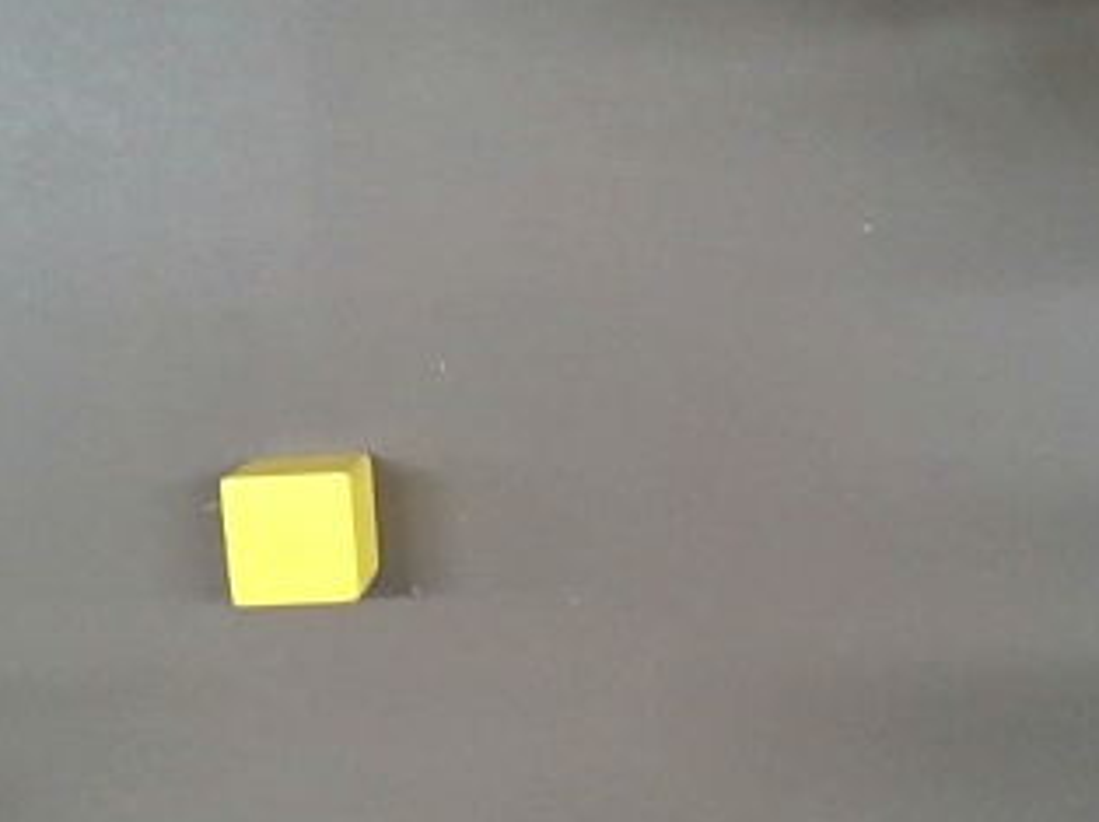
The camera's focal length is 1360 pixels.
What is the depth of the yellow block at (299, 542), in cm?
50.4
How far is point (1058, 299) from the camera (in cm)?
52.2
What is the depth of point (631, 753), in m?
0.561
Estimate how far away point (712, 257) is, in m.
0.529
